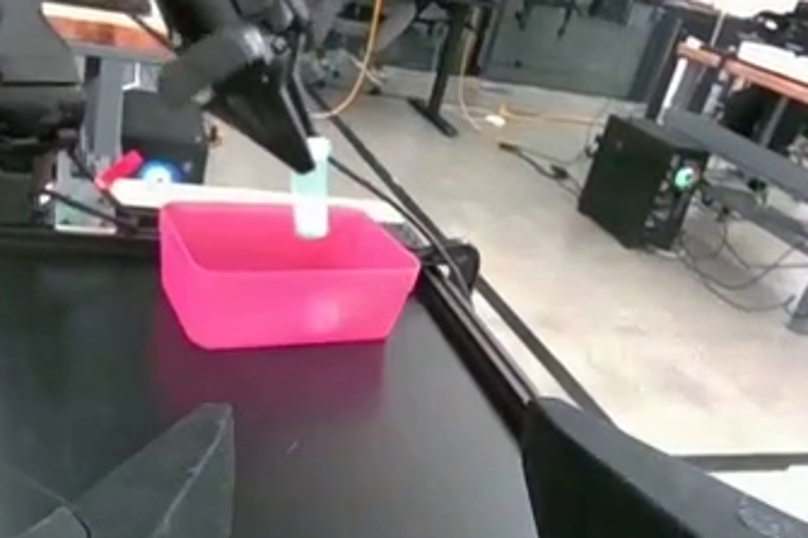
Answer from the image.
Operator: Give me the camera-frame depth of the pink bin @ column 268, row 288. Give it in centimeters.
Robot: 56.2cm
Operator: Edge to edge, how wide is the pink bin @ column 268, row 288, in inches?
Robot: 7.5in
